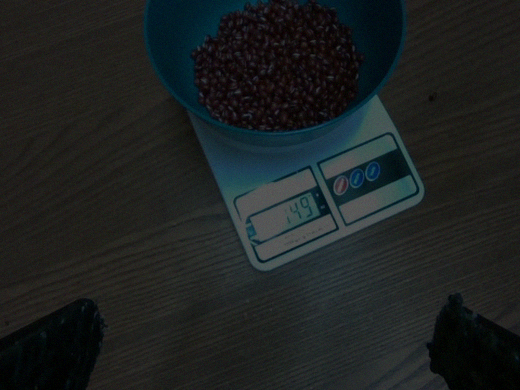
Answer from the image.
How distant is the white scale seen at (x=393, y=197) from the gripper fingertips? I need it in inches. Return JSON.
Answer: {"value_in": 8.4}
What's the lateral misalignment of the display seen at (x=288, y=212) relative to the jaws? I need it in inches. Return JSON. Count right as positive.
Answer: {"right_in": 0.5}
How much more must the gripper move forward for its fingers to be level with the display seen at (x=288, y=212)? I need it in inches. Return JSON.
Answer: {"value_in": 6.9}
